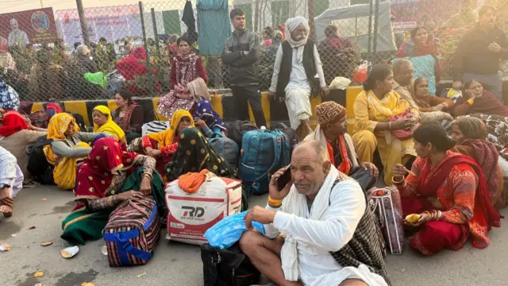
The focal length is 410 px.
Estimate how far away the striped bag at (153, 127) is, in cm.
571.5
